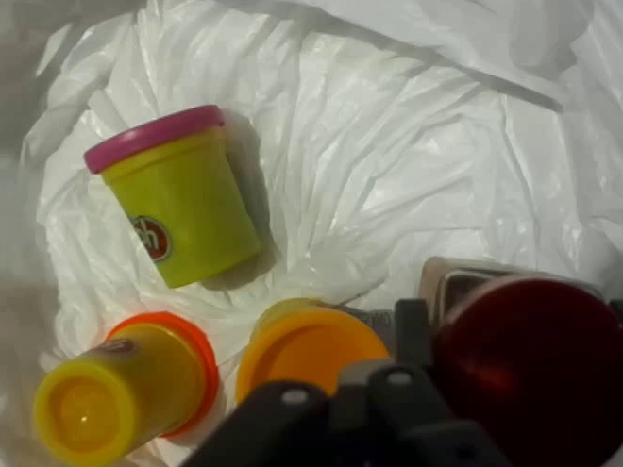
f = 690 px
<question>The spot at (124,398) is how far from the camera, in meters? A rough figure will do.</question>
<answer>Around 0.24 m</answer>
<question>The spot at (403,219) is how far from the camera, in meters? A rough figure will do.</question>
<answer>Around 0.26 m</answer>
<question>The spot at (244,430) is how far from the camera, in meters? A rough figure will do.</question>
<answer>Around 0.11 m</answer>
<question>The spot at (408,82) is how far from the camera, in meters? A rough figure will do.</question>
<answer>Around 0.26 m</answer>
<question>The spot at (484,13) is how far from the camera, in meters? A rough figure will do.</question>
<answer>Around 0.22 m</answer>
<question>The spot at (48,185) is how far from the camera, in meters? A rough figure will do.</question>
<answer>Around 0.30 m</answer>
